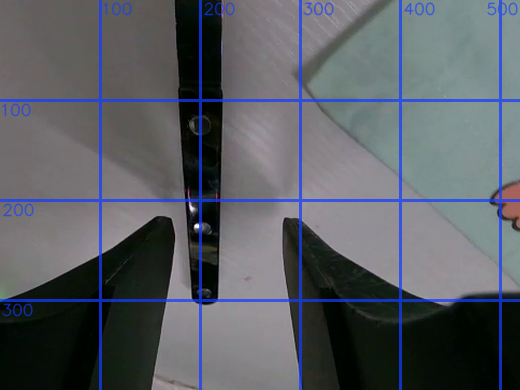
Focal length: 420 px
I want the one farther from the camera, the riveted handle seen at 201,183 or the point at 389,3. the riveted handle seen at 201,183
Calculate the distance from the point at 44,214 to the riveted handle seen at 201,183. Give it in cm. 7.0 centimetres
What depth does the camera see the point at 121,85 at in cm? 12.1 centimetres
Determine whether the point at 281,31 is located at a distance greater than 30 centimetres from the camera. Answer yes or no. no
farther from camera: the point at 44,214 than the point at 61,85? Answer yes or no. yes
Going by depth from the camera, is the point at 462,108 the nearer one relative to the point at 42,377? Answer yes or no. no
